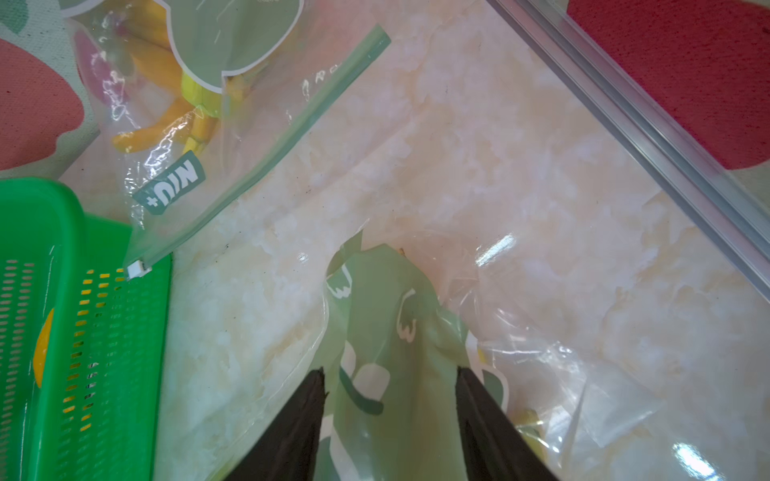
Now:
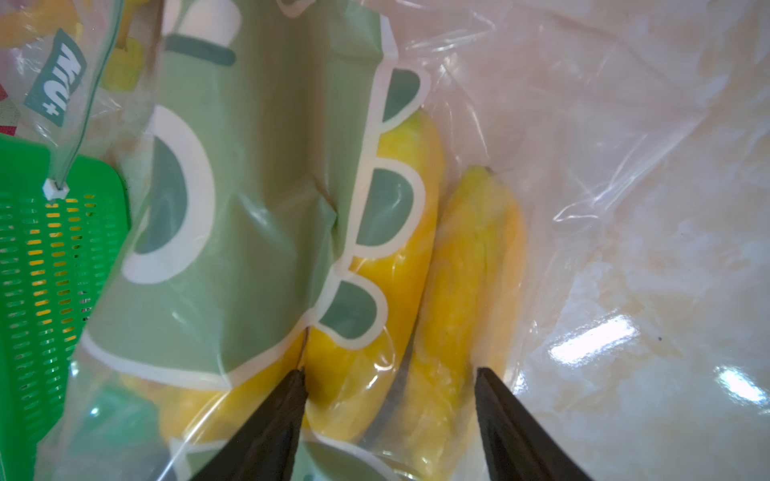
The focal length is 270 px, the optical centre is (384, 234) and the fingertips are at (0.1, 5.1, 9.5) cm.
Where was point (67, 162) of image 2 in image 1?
[161, 252]
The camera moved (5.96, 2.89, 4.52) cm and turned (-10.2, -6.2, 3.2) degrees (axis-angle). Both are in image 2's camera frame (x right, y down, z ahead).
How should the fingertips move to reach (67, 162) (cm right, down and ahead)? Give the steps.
Match in image 1: (161, 252)
Lens distortion: small
Without the rotation = (161, 252) rotated by (10.2, 6.2, -3.2) degrees = (206, 215)
Parallax in x = 206 - 67 = 139 px
Pixels from centre = 206 - 384 = -178 px
Depth = (focal length · move right - pixels from centre · move ahead) / parallax = (270 · 5.96 - (-178) · 4.52) / 139 = (1609.2 - (-804.56)) / 139 = 2413.76 / 139 = 17.4 cm
Right of the camera ≈ -20.5 cm
Down from the camera ≈ -4.3 cm
From the fingertips = (right, down, depth) - fingertips = (-20.5, -4.3, 17.4) - (0.1, 5.1, 9.5) = (-20.6, -9.4, 7.9) cm
If I closed now, would that point be between the fingertips? no
